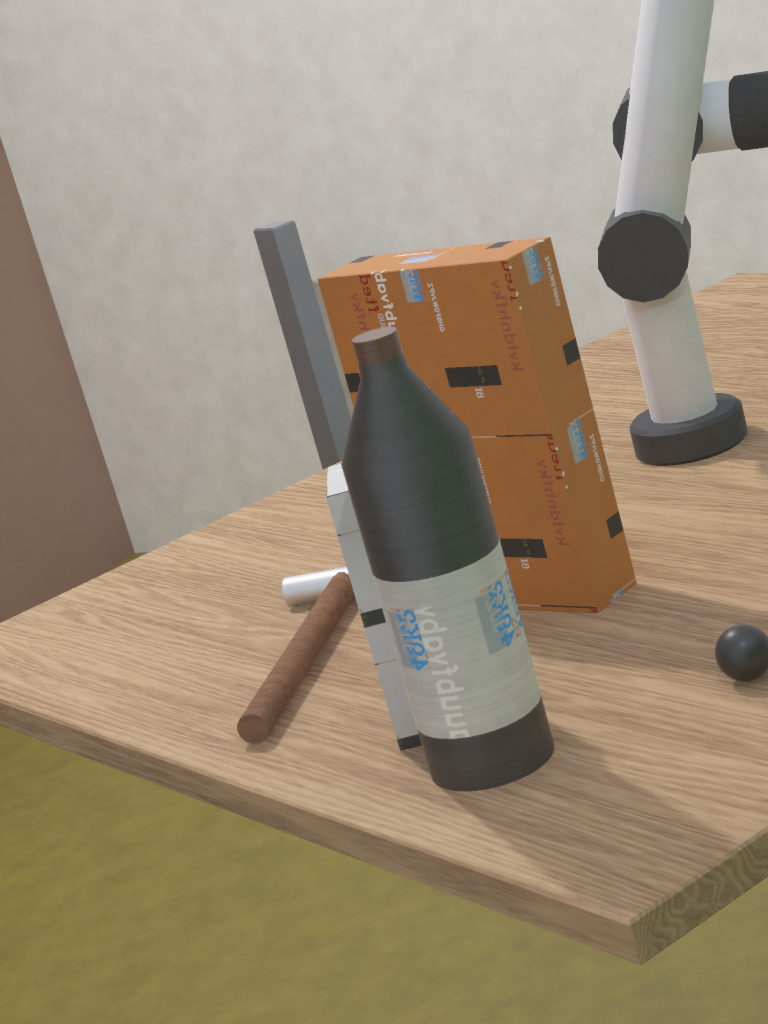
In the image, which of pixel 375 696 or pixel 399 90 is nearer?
pixel 375 696

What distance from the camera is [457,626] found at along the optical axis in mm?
1394

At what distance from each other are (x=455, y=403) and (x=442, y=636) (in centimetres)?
33.3

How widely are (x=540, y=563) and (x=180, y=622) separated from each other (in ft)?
1.294

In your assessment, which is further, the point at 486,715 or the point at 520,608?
the point at 520,608

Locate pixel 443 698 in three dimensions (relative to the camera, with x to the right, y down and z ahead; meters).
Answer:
(0.039, 0.124, 1.413)

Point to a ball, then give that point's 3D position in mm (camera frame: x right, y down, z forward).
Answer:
(742,652), at (245, 96, 1458)

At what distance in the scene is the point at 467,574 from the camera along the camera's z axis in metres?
1.387

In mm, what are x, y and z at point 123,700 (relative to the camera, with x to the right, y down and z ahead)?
(-218, 157, 1780)

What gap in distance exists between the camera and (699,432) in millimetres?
1959

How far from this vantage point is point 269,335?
4869 mm

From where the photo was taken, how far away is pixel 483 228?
446.2cm

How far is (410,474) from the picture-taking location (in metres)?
1.362

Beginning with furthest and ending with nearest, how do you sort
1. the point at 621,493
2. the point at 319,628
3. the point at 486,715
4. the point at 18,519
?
the point at 18,519 → the point at 621,493 → the point at 319,628 → the point at 486,715

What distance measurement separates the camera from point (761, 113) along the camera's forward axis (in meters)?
1.899

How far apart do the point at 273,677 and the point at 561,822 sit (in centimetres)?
37.4

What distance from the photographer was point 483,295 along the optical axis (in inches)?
63.81

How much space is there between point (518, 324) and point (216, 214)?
10.762 ft

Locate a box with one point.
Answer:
[508,399]
